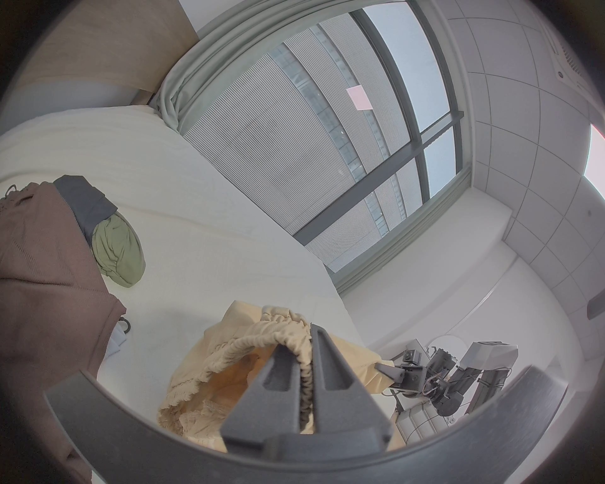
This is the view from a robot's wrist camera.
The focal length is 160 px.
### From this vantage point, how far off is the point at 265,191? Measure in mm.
Approx. 1264 millimetres

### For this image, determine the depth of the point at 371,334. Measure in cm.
Approx. 175.6 centimetres

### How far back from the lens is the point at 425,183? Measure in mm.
Approx. 1614 millimetres

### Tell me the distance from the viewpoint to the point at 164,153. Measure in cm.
Approx. 48.7 centimetres

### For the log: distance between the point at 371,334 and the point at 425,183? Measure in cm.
Approx. 195.5 centimetres

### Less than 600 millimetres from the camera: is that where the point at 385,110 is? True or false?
False

